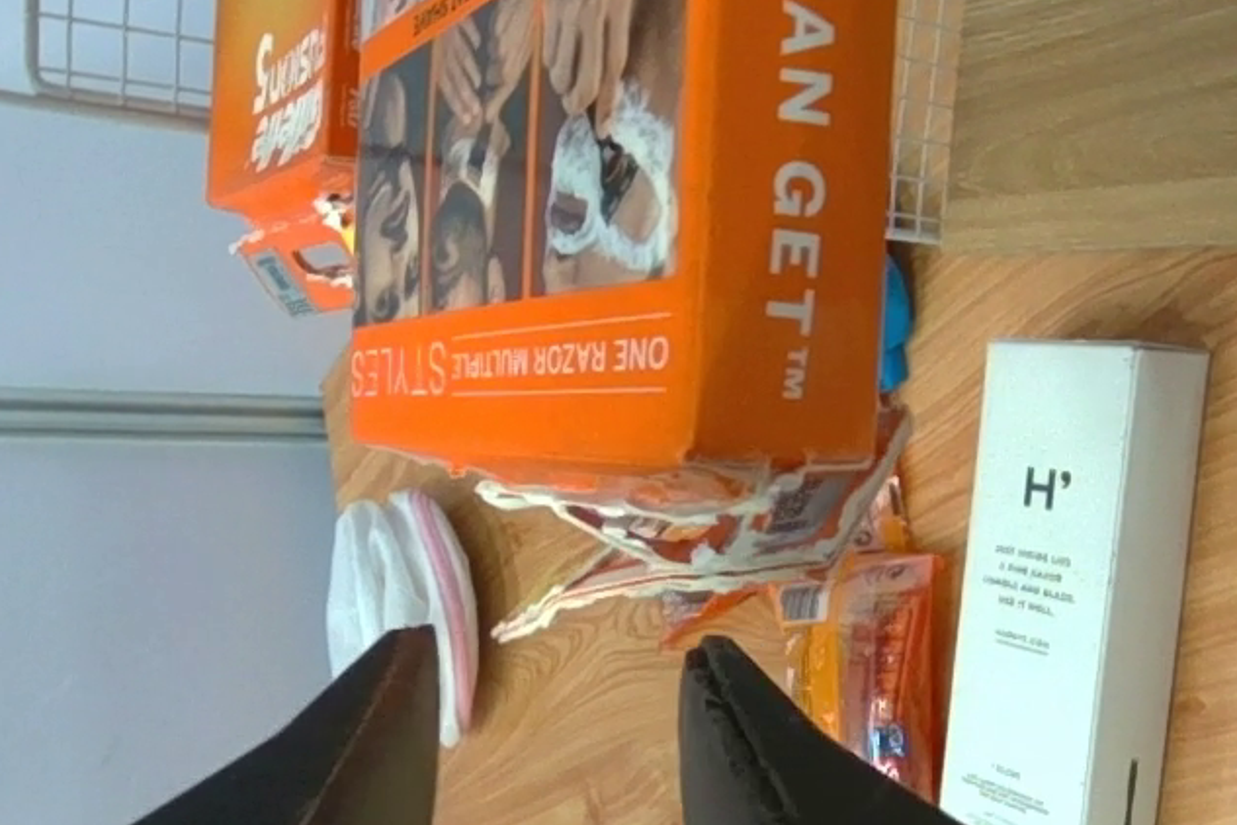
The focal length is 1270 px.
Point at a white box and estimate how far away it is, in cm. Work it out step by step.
Pixel: (1089, 405)
Edge pixels: (963, 598), (1177, 622)
Apparent span = sqrt((1177 - 963)^2 + (622 - 598)^2) = 215 px
Actual span ≈ 6.3 cm
Depth = focal length * actual span / apparent span = 1270 * 6.3 / 215 = 37.2 cm
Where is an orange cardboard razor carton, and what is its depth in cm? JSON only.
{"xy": [282, 112], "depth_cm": 27.1}
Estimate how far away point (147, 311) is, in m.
0.92
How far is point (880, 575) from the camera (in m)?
0.46
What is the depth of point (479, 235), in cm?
17.8
